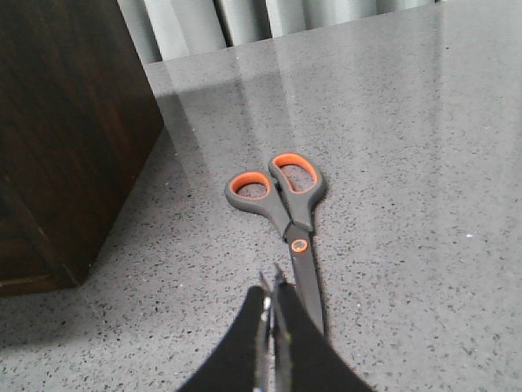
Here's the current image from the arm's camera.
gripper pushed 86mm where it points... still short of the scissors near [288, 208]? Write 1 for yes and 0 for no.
1
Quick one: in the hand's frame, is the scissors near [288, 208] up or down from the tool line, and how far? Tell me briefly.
The gripper should go 45mm down.
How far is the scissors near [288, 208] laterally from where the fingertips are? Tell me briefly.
It's 15mm right.
